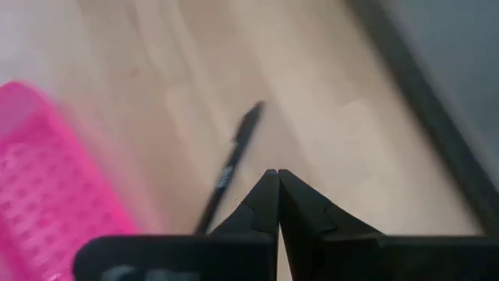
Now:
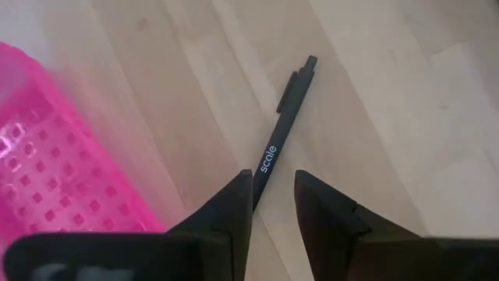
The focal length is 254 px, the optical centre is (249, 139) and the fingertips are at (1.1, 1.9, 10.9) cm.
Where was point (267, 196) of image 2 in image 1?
[222, 206]
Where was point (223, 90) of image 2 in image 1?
[191, 123]
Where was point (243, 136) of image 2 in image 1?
[206, 159]
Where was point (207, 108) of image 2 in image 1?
[179, 137]
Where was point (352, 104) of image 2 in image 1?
[287, 137]
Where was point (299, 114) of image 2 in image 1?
[249, 143]
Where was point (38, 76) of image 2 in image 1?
[46, 108]
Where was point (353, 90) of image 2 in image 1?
[288, 127]
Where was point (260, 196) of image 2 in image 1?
[215, 208]
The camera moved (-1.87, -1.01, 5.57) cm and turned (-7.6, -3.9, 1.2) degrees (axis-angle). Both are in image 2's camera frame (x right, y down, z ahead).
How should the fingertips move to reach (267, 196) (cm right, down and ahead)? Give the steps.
Same point in image 1: (222, 206)
Lens distortion: small
Corrected for the turn = (222, 206) rotated by (7.6, 3.9, -1.2) degrees = (241, 171)
Disparity in x = 241 − 267 = -26 px
Pixels from centre = 241 − 249 = -8 px
Depth = (focal length × move right − pixels from centre × move ahead) / disparity = (254 × (-1.87) − (-8) × 5.57) / (-26) = (-474.98 − (-44.56)) / (-26) = -430.42 / (-26) = 16.6 cm
Right of the camera = (x − centre x) × depth / focal length = (267 − 249) × 16.6 / 254 = 1.2 cm
Down from the camera = (y − centre y) × depth / focal length = (196 − 139) × 16.6 / 254 = 3.7 cm
From the fingertips = (right, down, depth) − fingertips = (1.2, 3.7, 16.6) − (1.1, 1.9, 10.9) = (0.1, 1.8, 5.7) cm
Would closing now pinch that exact spot? no
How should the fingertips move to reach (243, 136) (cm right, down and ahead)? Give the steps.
Same point in image 1: (206, 159)
Lens distortion: small
Corrected for the turn = (206, 159) rotated by (7.6, 3.9, -1.2) degrees = (224, 126)
Disparity in x = 224 − 243 = -19 px
Pixels from centre = 224 − 249 = -25 px
Depth = (focal length × move right − pixels from centre × move ahead) / disparity = (254 × (-1.87) − (-25) × 5.57) / (-19) = (-474.98 − (-139.25)) / (-19) = -335.73 / (-19) = 17.7 cm
Right of the camera = (x − centre x) × depth / focal length = (243 − 249) × 17.7 / 254 = -0.4 cm
Down from the camera = (y − centre y) × depth / focal length = (136 − 139) × 17.7 / 254 = -0.2 cm
From the fingertips = (right, down, depth) − fingertips = (-0.4, -0.2, 17.7) − (1.1, 1.9, 10.9) = (-1.5, -2.1, 6.8) cm
Would closing now pinch that exact spot? no
